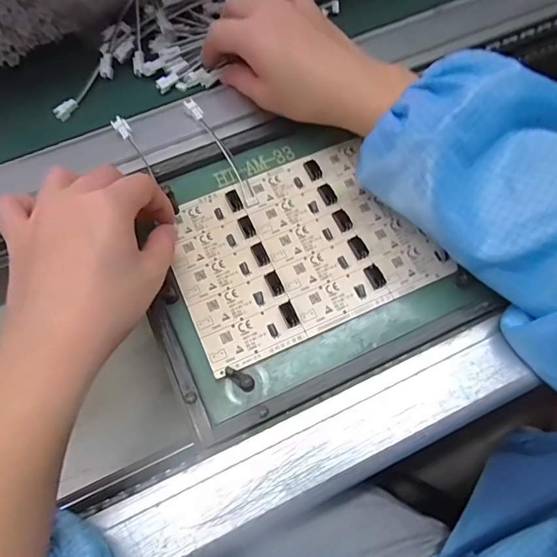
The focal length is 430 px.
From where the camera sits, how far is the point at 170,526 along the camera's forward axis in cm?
23.4

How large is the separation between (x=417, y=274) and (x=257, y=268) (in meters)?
0.112

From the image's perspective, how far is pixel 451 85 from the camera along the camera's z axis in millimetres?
231

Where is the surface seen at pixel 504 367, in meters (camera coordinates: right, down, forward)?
(0.141, 0.055, 0.266)

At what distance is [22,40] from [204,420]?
33.7cm

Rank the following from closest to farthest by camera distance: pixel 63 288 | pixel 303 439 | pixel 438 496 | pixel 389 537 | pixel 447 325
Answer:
pixel 63 288 → pixel 303 439 → pixel 447 325 → pixel 389 537 → pixel 438 496

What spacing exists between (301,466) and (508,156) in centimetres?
21.4

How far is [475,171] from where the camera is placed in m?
0.242

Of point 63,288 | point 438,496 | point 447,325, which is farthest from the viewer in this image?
point 438,496

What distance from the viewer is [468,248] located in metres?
0.246

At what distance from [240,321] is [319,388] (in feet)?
0.221

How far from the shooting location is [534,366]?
262 mm

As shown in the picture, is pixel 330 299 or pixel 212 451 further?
pixel 330 299

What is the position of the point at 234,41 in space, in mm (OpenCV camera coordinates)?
(-30, -163, 293)

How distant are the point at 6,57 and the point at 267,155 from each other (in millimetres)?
231

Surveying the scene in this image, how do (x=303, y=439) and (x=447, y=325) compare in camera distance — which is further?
(x=447, y=325)

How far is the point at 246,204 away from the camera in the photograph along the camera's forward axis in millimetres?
315

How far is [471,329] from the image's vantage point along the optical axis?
0.917 ft

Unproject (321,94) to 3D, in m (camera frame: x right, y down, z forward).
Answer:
(0.029, -0.122, 0.281)

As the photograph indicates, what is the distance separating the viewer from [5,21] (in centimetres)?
33.4

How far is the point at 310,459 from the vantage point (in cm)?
24.6

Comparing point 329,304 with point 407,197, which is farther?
point 329,304

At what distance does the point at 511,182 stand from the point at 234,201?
0.180 m
